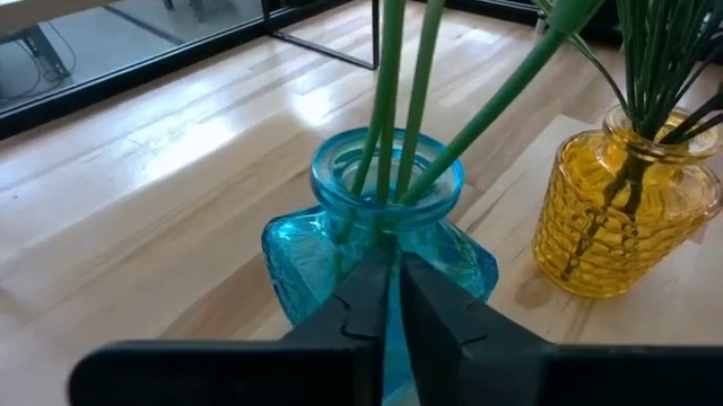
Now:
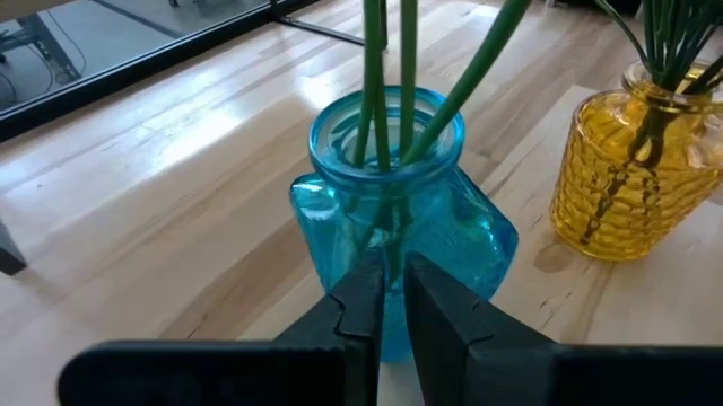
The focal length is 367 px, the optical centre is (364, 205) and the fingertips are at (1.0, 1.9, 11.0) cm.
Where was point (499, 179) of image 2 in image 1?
[484, 209]
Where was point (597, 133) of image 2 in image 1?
[578, 174]
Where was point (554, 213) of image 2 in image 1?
[536, 247]
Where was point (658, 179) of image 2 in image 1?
[636, 225]
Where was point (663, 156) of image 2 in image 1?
[642, 201]
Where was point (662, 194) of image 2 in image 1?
[640, 238]
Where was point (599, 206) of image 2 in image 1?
[579, 246]
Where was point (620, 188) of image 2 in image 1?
[599, 230]
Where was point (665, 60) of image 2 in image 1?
[645, 108]
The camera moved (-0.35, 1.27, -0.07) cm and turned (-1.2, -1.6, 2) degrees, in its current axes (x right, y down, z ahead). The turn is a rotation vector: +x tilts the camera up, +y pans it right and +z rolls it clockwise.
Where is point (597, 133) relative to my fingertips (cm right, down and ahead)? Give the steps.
Match in image 1: (578, 174)
Lens distortion: small
With the camera's turn undone = (578, 174) rotated by (1.2, 1.6, -2) degrees = (591, 158)
Disparity in y = 158 - 133 = 25 px
Pixels from centre = 158 - 205 = -47 px
Depth = (focal length · move down - pixels from centre · move ahead) / disparity = (367 · 1.27 - (-47) · (-0.07)) / 25 = (466.09 - 3.29) / 25 = 462.8 / 25 = 18.5 cm
Right of the camera ≈ 11.9 cm
Down from the camera ≈ -3.7 cm
Offset = (right, down, depth) - fingertips = (11.9, -3.7, 18.5) - (1.0, 1.9, 11.0) = (10.9, -5.6, 7.5) cm
If I closed now, would that point be between the fingertips? no
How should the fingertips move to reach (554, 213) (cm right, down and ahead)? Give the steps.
Match in image 1: (536, 247)
Lens distortion: small
With the camera's turn undone = (536, 247) rotated by (1.2, 1.6, -2) degrees = (550, 233)
Disparity in y = 233 - 213 = 20 px
Pixels from centre = 233 - 205 = 28 px
Depth = (focal length · move down - pixels from centre · move ahead) / disparity = (367 · 1.27 - 28 · (-0.07)) / 20 = (466.09 - (-1.96)) / 20 = 468.05 / 20 = 23.4 cm
Right of the camera = (x - centre x) · depth / focal length = (554 - 364) · 23.4 / 367 = 12.1 cm
Down from the camera = (y - centre y) · depth / focal length = (213 - 205) · 23.4 / 367 = 0.5 cm
Offset = (right, down, depth) - fingertips = (12.1, 0.5, 23.4) - (1.0, 1.9, 11.0) = (11.1, -1.4, 12.4) cm
If I closed now, would that point be between the fingertips? no
